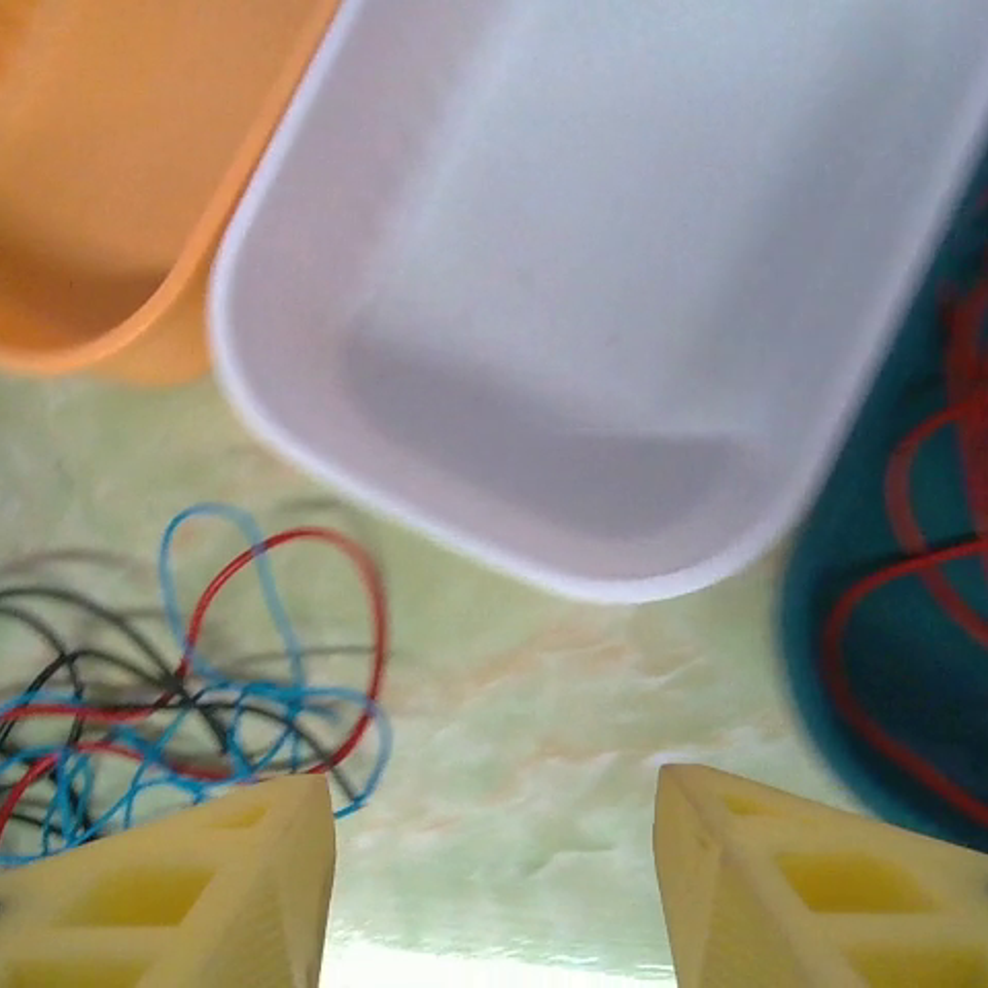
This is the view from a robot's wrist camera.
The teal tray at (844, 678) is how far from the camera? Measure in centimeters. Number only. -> 23.3
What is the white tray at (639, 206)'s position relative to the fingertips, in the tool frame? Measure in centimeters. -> right 5.0, up 4.8, forward 20.8
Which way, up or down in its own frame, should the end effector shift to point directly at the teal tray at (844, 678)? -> down
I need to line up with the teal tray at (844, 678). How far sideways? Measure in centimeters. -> right 10.5
